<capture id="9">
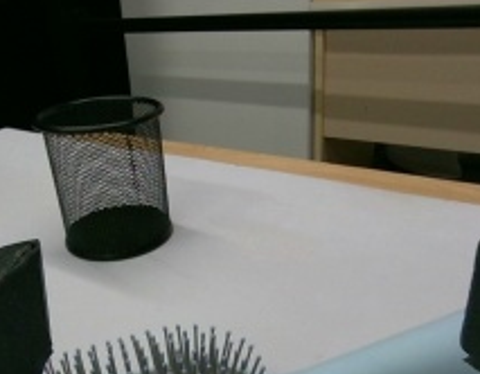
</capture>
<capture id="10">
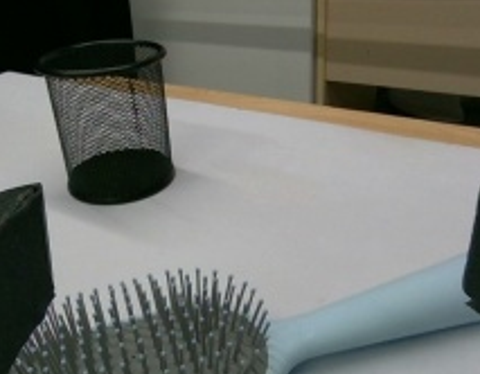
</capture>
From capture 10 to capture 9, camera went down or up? Up.
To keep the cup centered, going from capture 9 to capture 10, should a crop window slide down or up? Up.
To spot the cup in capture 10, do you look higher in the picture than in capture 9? Yes.
